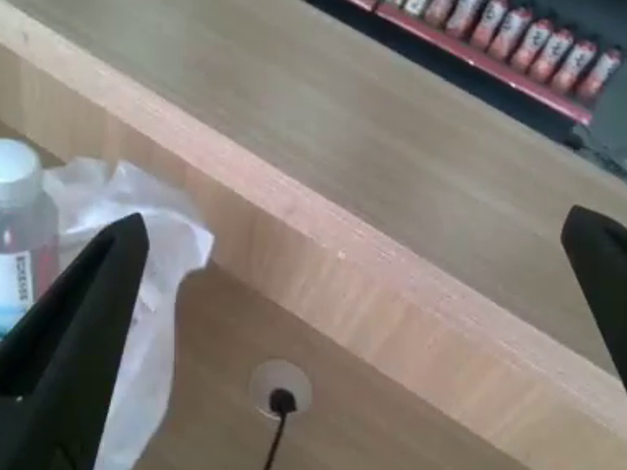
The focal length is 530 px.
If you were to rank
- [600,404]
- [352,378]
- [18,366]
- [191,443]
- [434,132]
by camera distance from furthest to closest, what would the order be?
[352,378]
[191,443]
[434,132]
[600,404]
[18,366]

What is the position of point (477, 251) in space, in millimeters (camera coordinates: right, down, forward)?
(69, 7, 224)

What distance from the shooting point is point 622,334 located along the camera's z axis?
98mm

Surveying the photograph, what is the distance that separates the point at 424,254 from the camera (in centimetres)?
21.4

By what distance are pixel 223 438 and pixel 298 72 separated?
278mm

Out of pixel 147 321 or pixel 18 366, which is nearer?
pixel 18 366

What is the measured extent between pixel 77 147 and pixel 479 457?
0.50 m

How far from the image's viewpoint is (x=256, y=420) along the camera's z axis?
419mm

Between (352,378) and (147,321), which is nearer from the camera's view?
(147,321)

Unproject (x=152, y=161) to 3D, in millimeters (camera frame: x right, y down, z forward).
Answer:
(-159, -72, 517)

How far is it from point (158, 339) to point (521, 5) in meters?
1.62

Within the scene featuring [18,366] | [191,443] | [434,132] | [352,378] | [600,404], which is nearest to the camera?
[18,366]

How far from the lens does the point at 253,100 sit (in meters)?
0.25

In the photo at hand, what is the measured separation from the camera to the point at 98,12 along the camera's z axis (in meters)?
0.27

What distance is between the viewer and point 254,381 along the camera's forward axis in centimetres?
44.1

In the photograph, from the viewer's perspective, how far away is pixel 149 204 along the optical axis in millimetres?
325

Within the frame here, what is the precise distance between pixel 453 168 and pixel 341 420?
0.871 ft

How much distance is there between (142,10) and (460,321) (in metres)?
0.23

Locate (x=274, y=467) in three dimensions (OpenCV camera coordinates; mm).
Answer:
(-31, 179, 397)

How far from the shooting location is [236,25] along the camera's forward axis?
0.984 feet

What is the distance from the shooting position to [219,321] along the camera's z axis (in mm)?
473

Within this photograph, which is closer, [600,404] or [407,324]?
[600,404]

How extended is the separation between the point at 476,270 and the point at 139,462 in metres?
0.29
